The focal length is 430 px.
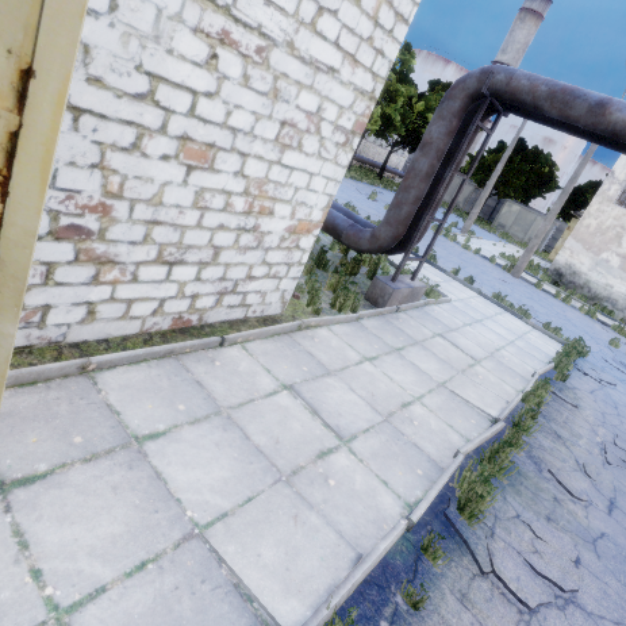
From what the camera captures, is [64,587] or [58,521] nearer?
[64,587]

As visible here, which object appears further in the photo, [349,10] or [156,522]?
[349,10]

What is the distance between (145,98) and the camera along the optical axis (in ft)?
12.5

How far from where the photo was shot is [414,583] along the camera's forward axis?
12.9 ft

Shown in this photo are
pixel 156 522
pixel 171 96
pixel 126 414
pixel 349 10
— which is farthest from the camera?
pixel 349 10

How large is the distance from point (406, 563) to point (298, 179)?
4527mm

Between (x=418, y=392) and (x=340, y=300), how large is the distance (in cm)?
241

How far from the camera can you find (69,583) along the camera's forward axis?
2.97 metres

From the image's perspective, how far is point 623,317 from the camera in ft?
72.0

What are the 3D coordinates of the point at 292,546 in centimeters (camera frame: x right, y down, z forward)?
(-15, 188, 370)

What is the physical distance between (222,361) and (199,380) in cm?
53

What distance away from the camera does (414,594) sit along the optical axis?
3.69 metres

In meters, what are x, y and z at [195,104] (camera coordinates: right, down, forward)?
(-1.14, -2.05, 4.15)

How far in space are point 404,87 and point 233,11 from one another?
101ft

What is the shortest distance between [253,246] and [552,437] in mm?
5981

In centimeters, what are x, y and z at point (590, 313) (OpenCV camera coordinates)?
(1326, -3, 1997)

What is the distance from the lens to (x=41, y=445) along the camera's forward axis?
369cm

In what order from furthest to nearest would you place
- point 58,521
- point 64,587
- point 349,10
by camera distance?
point 349,10 > point 58,521 > point 64,587

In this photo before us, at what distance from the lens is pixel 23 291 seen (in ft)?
6.12

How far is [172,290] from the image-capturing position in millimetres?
5368

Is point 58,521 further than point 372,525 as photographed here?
No

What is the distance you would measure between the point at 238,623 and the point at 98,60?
14.0 feet

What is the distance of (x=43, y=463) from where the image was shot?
141 inches
